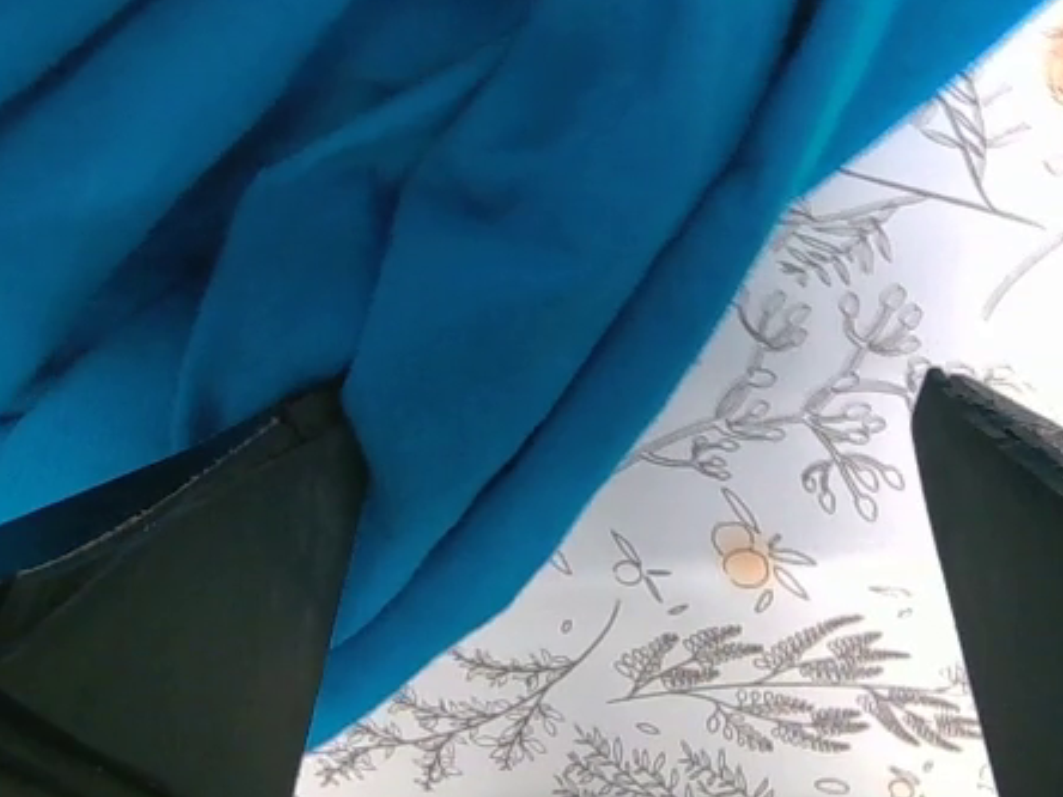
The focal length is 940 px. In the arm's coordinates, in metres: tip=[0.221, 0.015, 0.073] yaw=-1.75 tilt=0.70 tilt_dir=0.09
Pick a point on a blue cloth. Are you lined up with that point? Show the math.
Blue cloth: at (434, 58)
Where the gripper would land, going straight down: (655, 380)
Offset right in the image ≈ -0.040 m
Offset up in the image ≈ 0.053 m
Image right, in the arm's axes = (cos(yaw), sin(yaw)) = (cos(-1.75), sin(-1.75)) = (-0.178, -0.984)
Image up, in the arm's axes = (-sin(yaw), cos(yaw)) = (0.984, -0.178)
Move = offset right × image right + offset up × image up = -0.040 × (-0.178, -0.984) + 0.053 × (0.984, -0.178) = (0.059, 0.030) m
Target = tip + move = (0.221, 0.015) + (0.059, 0.030) = (0.280, 0.045) m
Distance to move = √(0.059² + 0.030²) = 0.066 m
Lined up (within 0.02 m)? 0.066 ≥ 0.02, so no
